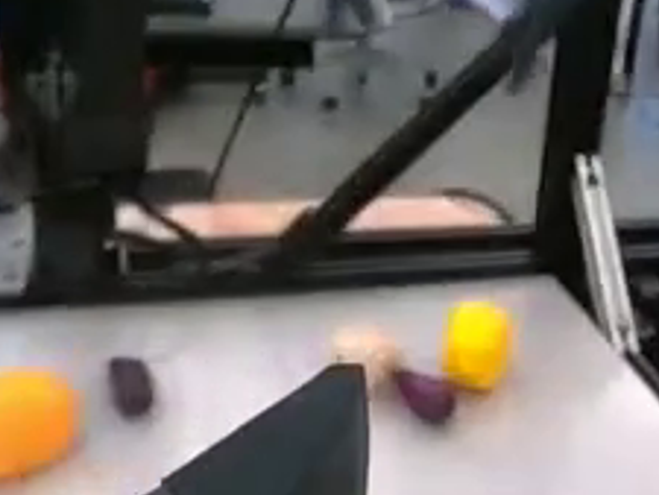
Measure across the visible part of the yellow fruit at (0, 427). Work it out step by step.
Physical span ≈ 5.4 cm
Endpoints: (0, 373), (0, 478)
Apparent span = 478 - 373 = 105 px
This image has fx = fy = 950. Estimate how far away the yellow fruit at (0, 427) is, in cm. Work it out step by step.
Distance = focal length * physical span / apparent span = 950 * 5.4 / 105 = 48.9 cm
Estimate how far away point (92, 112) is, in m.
0.580
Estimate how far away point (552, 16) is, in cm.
64.3
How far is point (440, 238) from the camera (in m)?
0.776
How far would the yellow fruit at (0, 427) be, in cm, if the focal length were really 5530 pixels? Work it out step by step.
Distance = focal length * physical span / apparent span = 5530 * 5.4 / 105 = 284.4 cm
